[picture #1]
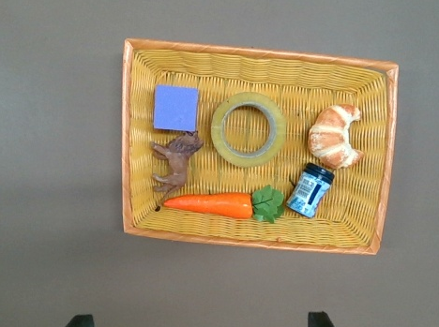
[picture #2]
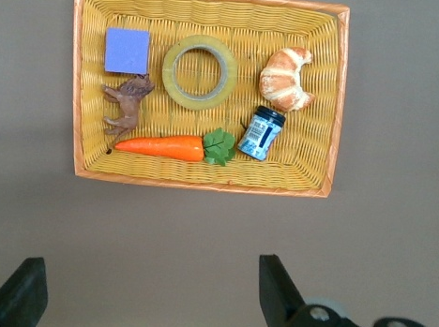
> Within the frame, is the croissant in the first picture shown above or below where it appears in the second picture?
Below.
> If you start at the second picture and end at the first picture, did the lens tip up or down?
Up.
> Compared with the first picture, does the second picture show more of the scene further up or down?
Down.
